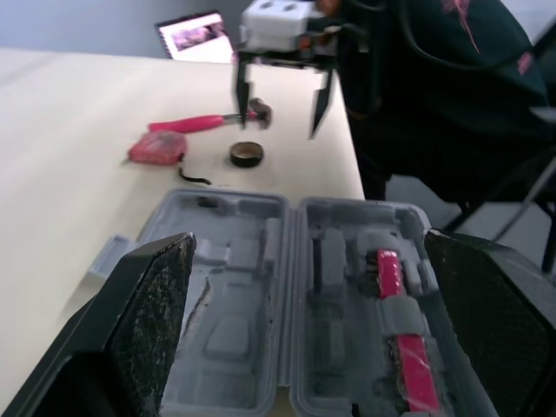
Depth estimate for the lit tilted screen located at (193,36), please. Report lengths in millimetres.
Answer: 974 mm
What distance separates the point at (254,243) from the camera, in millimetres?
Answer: 283 mm
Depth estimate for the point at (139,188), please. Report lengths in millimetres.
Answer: 350 mm
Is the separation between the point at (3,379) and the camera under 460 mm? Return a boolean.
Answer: True
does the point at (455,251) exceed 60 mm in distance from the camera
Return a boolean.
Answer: True
